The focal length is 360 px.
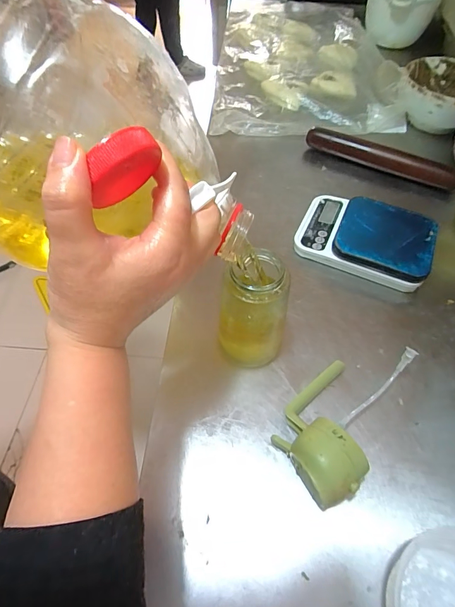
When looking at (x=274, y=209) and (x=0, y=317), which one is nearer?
(x=274, y=209)

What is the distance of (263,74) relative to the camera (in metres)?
0.818

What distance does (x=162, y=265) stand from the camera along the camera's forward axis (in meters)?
0.199

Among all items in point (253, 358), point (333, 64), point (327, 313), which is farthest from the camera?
point (333, 64)

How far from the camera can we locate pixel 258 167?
2.135 ft

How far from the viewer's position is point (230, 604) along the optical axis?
0.981 feet

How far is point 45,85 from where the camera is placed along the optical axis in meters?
0.193

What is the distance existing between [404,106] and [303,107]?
198 mm

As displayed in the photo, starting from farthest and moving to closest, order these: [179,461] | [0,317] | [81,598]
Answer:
[0,317] > [179,461] > [81,598]

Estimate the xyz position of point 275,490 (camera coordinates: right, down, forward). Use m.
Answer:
(0.048, 0.184, 0.349)

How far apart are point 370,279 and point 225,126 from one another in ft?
1.392

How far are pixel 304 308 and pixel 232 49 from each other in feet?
2.572

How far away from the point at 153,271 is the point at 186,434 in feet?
0.796

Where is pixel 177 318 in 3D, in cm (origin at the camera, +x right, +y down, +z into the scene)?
(-6.4, 1.9, 46.0)

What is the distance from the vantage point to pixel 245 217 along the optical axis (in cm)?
29.6

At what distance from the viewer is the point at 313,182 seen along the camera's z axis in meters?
0.625

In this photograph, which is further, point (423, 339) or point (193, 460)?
point (423, 339)

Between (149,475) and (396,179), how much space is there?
24.21 inches

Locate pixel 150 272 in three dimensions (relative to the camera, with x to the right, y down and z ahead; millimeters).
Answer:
(-43, -17, 197)

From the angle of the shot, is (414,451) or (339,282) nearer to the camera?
(414,451)

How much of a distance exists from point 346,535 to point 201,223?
0.312m

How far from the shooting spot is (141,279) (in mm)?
196

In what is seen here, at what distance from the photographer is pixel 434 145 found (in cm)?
72.5
